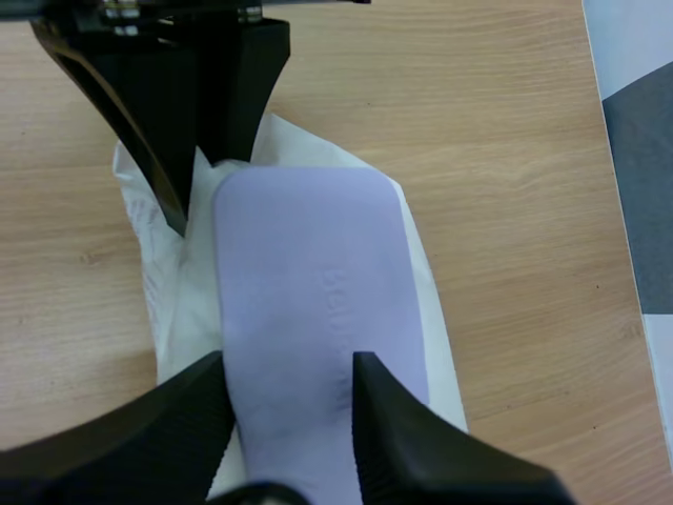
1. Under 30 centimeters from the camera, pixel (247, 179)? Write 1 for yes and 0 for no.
1
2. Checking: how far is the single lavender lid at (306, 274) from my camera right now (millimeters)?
129
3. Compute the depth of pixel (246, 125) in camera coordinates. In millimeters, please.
138
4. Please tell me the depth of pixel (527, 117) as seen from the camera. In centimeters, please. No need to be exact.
27
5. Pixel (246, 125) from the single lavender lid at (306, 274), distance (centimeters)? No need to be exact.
5
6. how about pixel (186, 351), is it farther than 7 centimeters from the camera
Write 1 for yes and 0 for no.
1
